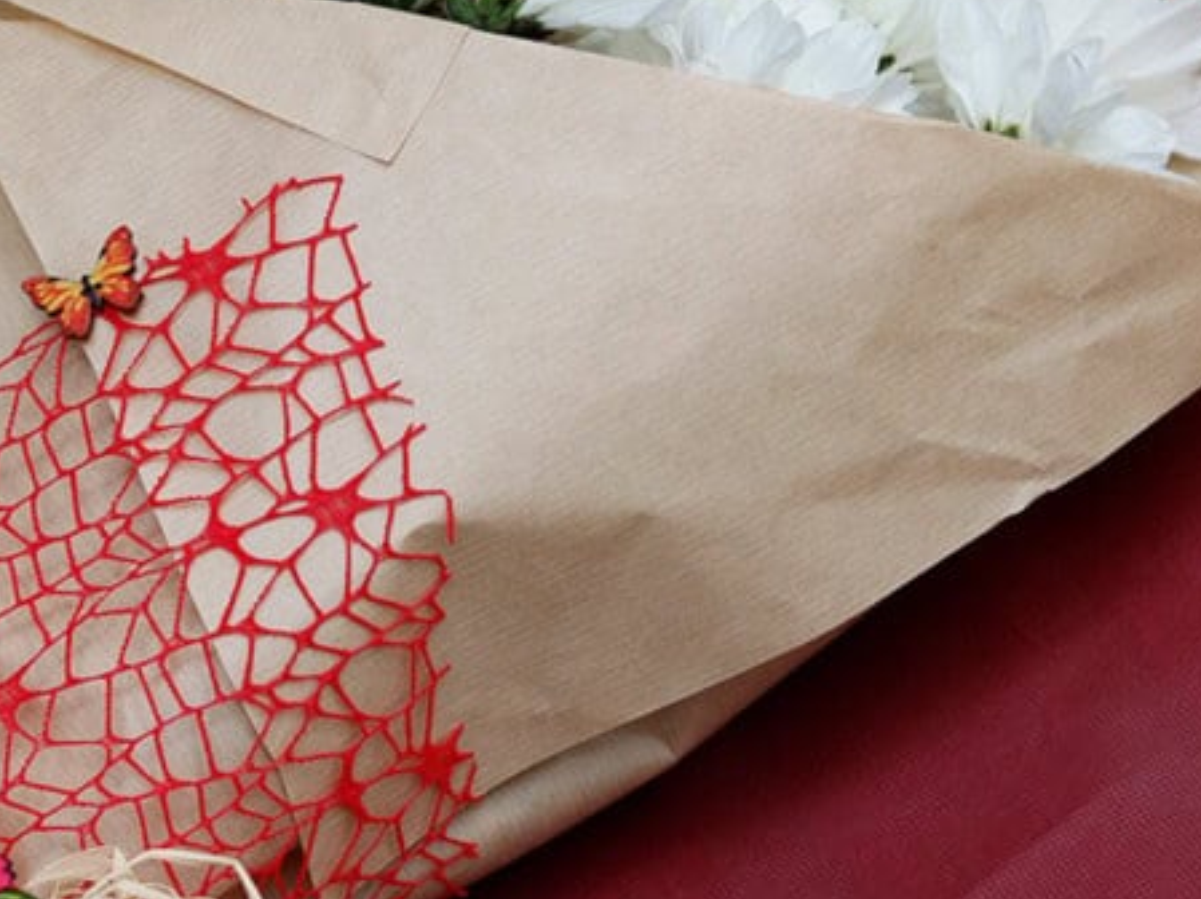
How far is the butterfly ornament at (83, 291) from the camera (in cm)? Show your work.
Edges: (31, 305), (136, 245)
Actual span ≈ 3.7 cm
Apparent span = √((136 − 31)² + (305 − 245)²) = 121 px
Focal length ≈ 2190 px
Distance = focal length × actual span / apparent span = 2190 × 3.7 / 121 = 67.0 cm
